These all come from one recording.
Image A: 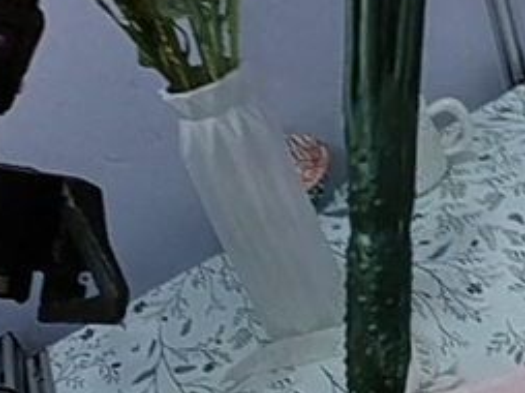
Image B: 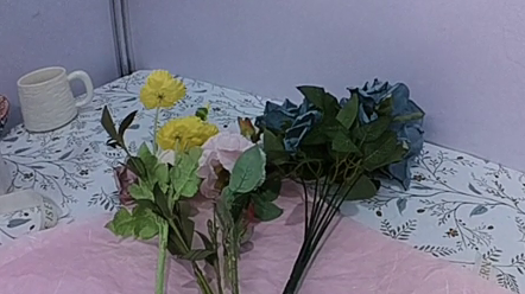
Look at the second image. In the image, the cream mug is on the left.
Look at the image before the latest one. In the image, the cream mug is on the right.
